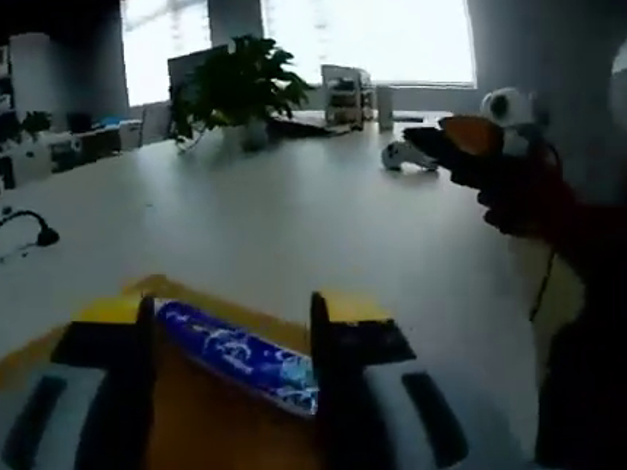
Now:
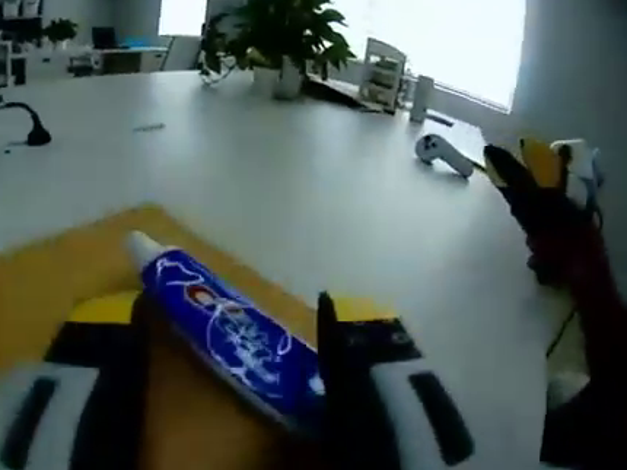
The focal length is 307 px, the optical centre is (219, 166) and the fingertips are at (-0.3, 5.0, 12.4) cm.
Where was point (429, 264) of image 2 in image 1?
[409, 267]
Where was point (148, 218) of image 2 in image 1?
[155, 286]
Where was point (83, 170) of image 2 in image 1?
[94, 258]
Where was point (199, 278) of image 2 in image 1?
[209, 324]
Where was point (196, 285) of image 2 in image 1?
[207, 329]
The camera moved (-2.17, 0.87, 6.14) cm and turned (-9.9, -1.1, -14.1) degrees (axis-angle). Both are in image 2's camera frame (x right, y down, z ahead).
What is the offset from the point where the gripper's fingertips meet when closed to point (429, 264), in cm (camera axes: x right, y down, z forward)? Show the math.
In image 1: (409, 267)
Lens distortion: too large to triangulate
Depth by eye ~ 22.3 cm
Right of the camera ~ 19.2 cm
Down from the camera ~ 9.0 cm
From the fingertips = (right, down, depth) - fingertips = (19.2, 9.0, 22.3) - (-0.3, 5.0, 12.4) = (19.5, 4.0, 9.9) cm
Is that point where the fingertips would close? no
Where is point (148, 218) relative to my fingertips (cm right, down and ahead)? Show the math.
In image 1: (155, 286)
Lens distortion: small
Without the rotation = (155, 286) rotated by (9.9, 1.1, 14.1) degrees = (144, 211)
Parallax in y = 211 - 218 = -7 px, too small to triangulate
Depth by eye ~ 21.8 cm
Right of the camera ~ -5.2 cm
Down from the camera ~ 3.8 cm
From the fingertips = (right, down, depth) - fingertips = (-5.2, 3.8, 21.8) - (-0.3, 5.0, 12.4) = (-4.9, -1.2, 9.4) cm
Is that point where the fingertips would close? no
